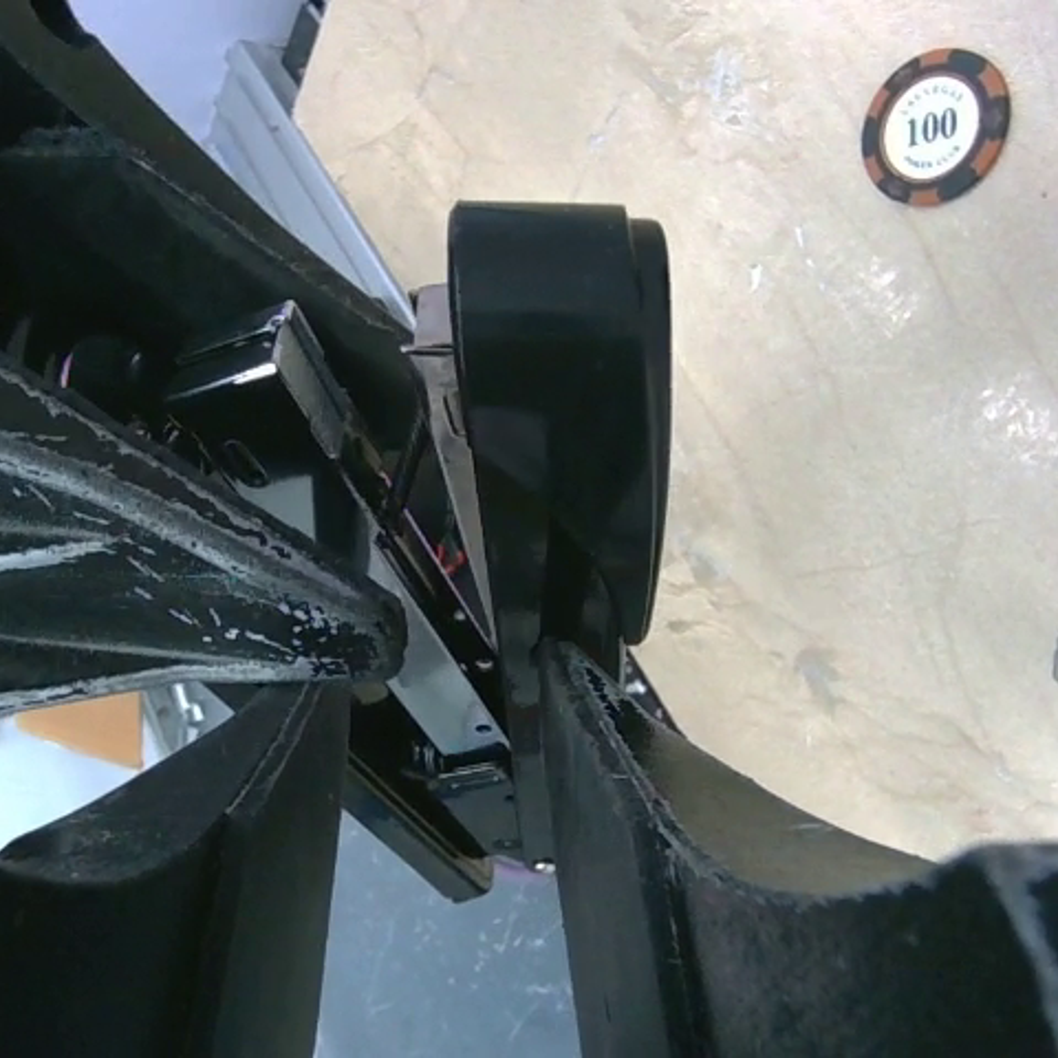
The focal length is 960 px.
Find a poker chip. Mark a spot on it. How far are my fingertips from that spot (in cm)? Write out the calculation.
Where the fingertips would meet: pixel (437, 712), depth ≈ 14.8 cm
Poker chip: pixel (935, 131), depth ≈ 26.0 cm
Forward = object depth − fingertip depth = 26.0 − 14.8 = 11.2 cm
Right of the fingertips ≈ 13.5 cm
Down from the fingertips ≈ -13.9 cm
Total distance = √(forward² + right² + down²) = √(11.2² + 13.5² + (-13.9)²) = 22.4 cm
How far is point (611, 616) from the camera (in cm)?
13.0
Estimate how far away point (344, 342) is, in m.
0.134
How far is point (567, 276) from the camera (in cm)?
10.4
